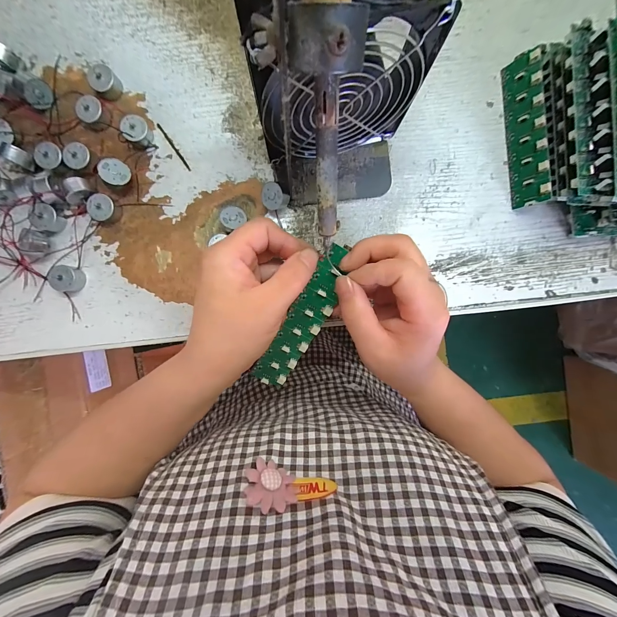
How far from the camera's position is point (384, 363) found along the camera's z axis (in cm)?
19.8

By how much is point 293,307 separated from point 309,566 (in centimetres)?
15.9

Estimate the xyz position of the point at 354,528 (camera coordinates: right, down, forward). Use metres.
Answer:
(0.029, 0.138, 0.172)

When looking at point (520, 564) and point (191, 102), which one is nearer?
point (520, 564)

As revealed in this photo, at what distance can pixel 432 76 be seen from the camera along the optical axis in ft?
0.878

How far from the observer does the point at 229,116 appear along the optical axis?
0.262 metres

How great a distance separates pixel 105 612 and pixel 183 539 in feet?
0.132

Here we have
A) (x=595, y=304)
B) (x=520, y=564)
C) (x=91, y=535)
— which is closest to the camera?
(x=520, y=564)

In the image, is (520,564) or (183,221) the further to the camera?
(183,221)

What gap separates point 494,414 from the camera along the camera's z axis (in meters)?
0.265

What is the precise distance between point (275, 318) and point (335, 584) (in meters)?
0.142

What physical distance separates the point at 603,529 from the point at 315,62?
5.466 feet

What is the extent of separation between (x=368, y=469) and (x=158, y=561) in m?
0.141

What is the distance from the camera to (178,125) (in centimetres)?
26.1

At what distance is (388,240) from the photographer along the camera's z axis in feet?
0.617

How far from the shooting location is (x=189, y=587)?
5.74 inches

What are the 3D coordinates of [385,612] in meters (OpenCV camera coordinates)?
(0.037, 0.146, 0.132)

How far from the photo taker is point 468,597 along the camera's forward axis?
0.494 ft

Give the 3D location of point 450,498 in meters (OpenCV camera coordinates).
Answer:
(0.098, 0.131, 0.190)

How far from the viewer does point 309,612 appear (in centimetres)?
12.9

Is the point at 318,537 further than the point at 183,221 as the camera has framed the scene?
No

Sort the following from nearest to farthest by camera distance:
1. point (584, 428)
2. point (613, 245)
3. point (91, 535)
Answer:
point (91, 535)
point (613, 245)
point (584, 428)

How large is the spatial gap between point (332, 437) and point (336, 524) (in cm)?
6.3
